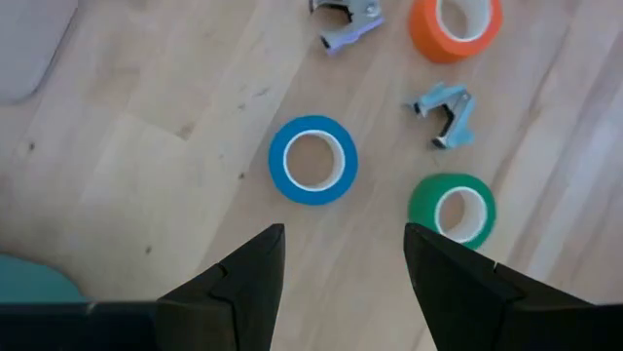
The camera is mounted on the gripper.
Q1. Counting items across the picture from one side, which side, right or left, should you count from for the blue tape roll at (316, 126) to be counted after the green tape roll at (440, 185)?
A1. Right.

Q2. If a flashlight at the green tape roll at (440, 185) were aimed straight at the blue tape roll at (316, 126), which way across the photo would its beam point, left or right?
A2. Left.

